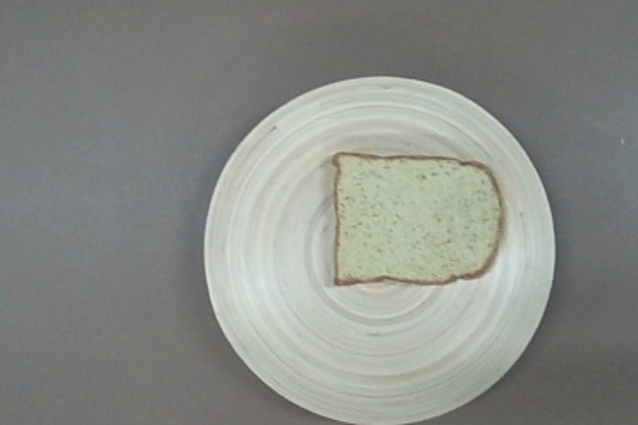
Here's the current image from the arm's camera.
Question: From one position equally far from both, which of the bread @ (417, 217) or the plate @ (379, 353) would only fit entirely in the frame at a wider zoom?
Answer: the plate

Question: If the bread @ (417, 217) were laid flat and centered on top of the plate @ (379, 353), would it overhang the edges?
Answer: no

